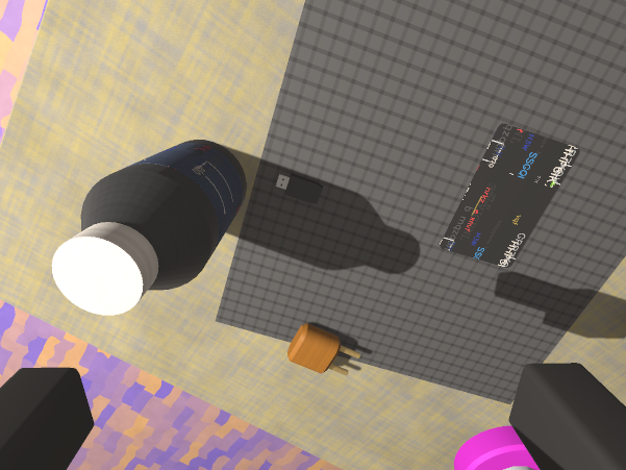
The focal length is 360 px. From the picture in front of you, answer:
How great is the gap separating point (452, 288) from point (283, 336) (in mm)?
131

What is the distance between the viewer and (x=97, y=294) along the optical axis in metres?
0.12

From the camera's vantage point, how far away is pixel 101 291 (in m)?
0.12

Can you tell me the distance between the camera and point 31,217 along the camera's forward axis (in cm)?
24.1

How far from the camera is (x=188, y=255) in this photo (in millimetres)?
144

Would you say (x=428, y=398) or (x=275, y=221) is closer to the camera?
(x=275, y=221)

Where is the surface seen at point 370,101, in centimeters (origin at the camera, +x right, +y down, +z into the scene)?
(3.4, -7.8, 21.1)

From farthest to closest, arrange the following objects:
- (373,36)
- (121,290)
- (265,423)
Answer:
(265,423) → (373,36) → (121,290)

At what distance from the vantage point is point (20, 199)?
0.24 meters

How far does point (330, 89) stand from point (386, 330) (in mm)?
178

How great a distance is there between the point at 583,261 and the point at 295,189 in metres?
0.21

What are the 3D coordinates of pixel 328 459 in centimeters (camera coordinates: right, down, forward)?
(1.5, 21.0, 33.3)

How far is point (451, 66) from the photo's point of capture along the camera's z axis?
0.20 meters

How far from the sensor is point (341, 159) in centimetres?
22.5

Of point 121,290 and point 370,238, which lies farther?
point 370,238

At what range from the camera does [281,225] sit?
24.2 centimetres

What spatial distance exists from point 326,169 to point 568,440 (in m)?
0.19
